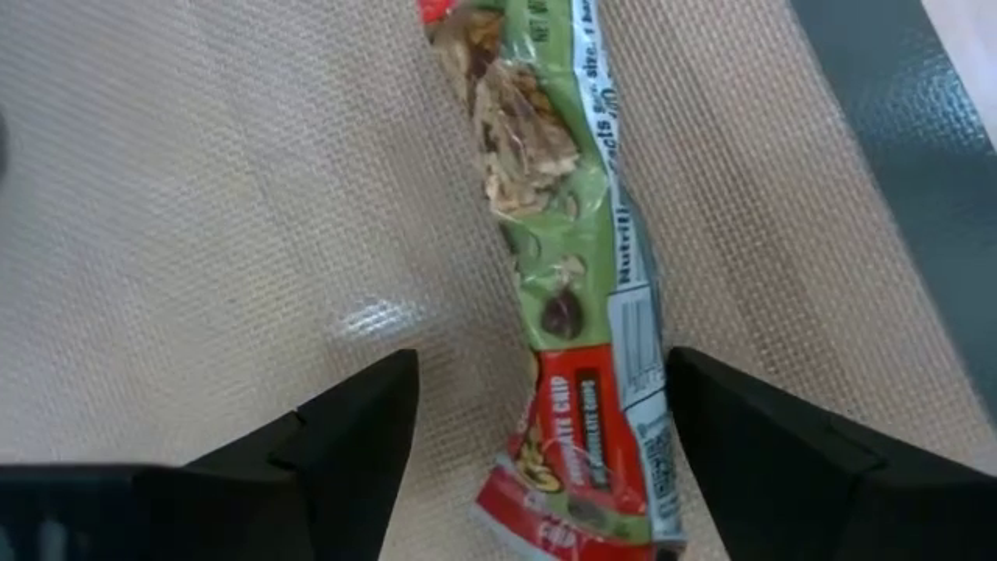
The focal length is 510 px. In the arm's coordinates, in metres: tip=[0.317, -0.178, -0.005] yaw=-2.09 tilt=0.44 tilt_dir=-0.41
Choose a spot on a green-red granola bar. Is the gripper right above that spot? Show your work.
Green-red granola bar: pixel (569, 267)
Where the gripper would land: (548, 373)
Error right in the picture ≈ 0.003 m
Error up in the picture ≈ 0.019 m
Picture right, in the arm's axes = (cos(yaw), sin(yaw)) = (cos(-2.09), sin(-2.09)) = (-0.496, -0.868)
Picture up, in the arm's axes = (-sin(yaw), cos(yaw)) = (0.868, -0.496)
Move = error right × picture right + error up × picture up = 0.003 × (-0.496, -0.868) + 0.019 × (0.868, -0.496) = (0.015, -0.012) m
Target = tip + move = (0.317, -0.178) + (0.015, -0.012) = (0.332, -0.190) m
Length of the move = √(0.015² + (-0.012)²) = 0.019 m
Lined up (within 0.02 m)? 0.019 < 0.02, so yes
